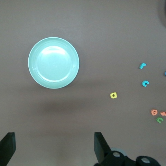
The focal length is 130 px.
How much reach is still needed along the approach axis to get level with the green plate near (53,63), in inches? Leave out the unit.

15

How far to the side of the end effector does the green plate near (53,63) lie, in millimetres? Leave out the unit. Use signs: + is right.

-30

